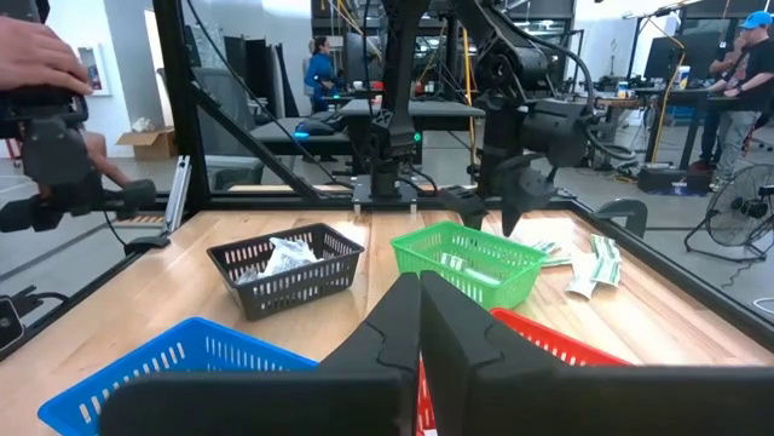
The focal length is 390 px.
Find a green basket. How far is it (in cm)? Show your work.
Location: (506, 260)
Endpoints: (396, 238), (532, 286)
Span in pixels = sqrt((532 - 396)**2 + (286 - 238)**2) = 144 px
True span ~ 16.7 cm
Distance = focal length * true span / span in pixels = 390 * 16.7 / 144 = 45.2 cm
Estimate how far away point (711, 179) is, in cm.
331.7
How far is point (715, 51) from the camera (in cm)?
330.3
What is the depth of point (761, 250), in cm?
255.3
